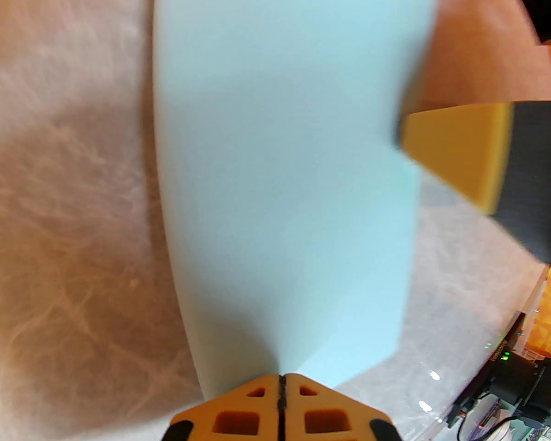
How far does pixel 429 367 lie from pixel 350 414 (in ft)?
0.480

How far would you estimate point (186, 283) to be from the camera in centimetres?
7.7

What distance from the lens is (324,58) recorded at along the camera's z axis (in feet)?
0.267

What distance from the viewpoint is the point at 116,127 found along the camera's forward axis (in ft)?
0.200

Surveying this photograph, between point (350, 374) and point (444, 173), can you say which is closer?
point (444, 173)

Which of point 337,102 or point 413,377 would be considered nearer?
point 337,102

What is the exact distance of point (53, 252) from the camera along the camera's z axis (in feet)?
0.193

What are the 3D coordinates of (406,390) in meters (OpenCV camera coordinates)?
(0.085, 0.109, 0.163)

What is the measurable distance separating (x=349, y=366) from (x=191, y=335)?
7.4 centimetres

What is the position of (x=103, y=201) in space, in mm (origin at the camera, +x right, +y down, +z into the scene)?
(-40, -5, 63)

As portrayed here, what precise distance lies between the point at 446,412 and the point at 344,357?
27.0 centimetres

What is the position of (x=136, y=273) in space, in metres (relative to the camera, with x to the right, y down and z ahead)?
(-0.035, 0.013, 0.071)

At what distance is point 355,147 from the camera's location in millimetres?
94

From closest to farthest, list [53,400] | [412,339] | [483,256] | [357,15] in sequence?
[53,400]
[357,15]
[412,339]
[483,256]

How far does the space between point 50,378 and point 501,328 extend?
40.4 cm

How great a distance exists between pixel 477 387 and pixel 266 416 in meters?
0.351

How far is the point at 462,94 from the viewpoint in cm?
12.3

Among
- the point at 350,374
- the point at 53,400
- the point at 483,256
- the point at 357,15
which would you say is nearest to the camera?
the point at 53,400

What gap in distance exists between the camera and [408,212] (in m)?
0.115

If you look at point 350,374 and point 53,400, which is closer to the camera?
point 53,400

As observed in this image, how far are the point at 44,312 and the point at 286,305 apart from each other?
0.072 metres

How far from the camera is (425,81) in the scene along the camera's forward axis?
0.106m

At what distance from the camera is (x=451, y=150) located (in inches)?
3.28
